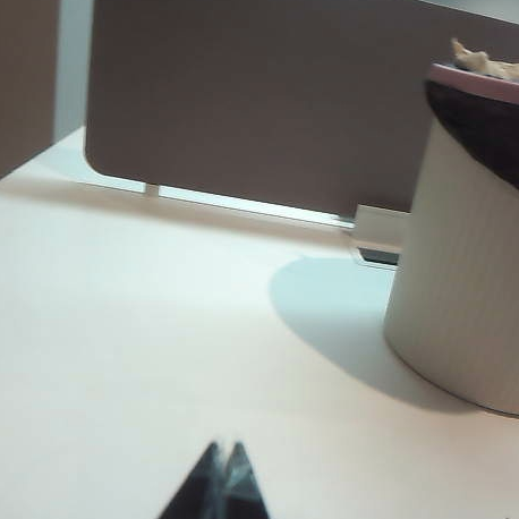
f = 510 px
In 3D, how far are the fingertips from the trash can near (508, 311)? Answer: It measures 36.6 cm.
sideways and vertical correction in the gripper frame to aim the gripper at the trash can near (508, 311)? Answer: Shift 18.8 cm to the right and 15.5 cm down.
